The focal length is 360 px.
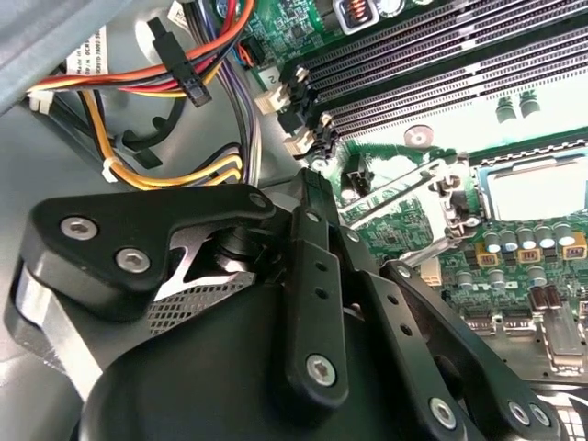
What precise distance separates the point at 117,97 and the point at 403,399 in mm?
176

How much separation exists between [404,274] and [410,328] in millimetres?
35

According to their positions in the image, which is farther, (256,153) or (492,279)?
(492,279)

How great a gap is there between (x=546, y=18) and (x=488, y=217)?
3.43 inches

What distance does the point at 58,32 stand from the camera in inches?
2.75

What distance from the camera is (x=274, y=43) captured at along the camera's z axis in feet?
0.415

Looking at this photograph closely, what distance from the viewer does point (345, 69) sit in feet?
0.405

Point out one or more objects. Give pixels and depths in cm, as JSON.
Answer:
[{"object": "processor socket", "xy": [537, 188], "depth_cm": 14.3}]

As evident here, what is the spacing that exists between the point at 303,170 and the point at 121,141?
3.94 inches

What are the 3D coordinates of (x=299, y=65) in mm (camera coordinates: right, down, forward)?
(2, -53, 124)

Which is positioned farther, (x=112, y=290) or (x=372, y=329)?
(x=372, y=329)

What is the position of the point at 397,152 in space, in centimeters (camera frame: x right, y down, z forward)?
(4.4, -2.8, 15.3)

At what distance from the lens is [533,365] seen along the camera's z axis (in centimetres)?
21.4

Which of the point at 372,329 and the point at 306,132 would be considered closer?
the point at 372,329

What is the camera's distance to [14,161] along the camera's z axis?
15.7 centimetres

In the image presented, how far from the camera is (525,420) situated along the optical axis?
3.07 inches

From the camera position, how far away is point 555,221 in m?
0.165

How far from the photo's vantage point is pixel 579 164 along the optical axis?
132 millimetres
